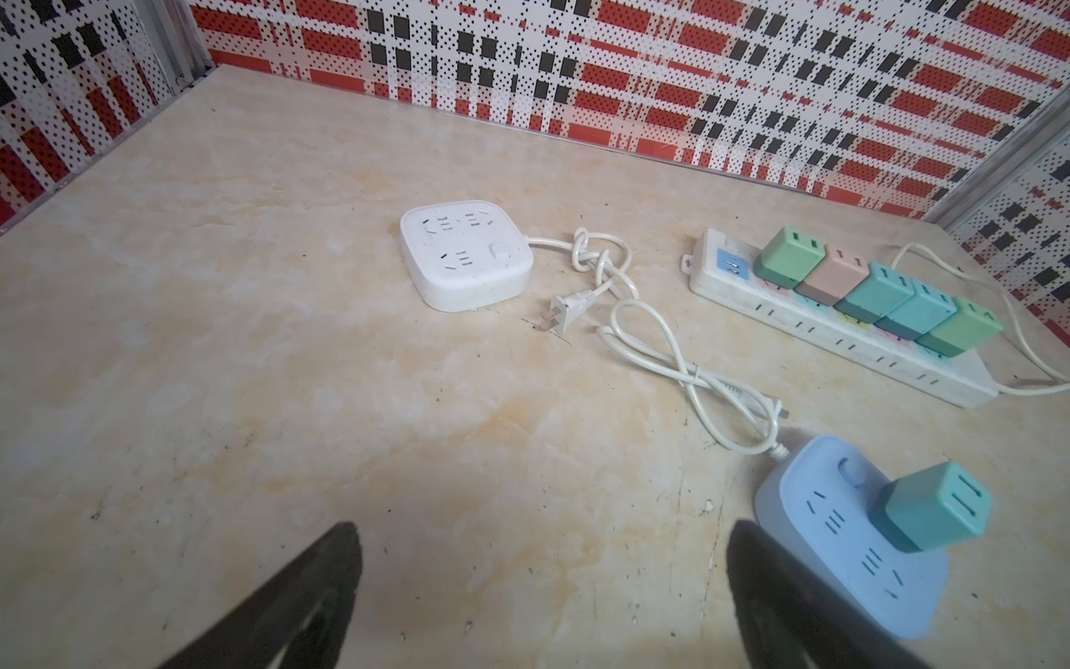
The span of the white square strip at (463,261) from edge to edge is 10 centimeters.
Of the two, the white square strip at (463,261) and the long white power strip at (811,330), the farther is the long white power strip.
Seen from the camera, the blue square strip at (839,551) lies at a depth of 23 centimeters.
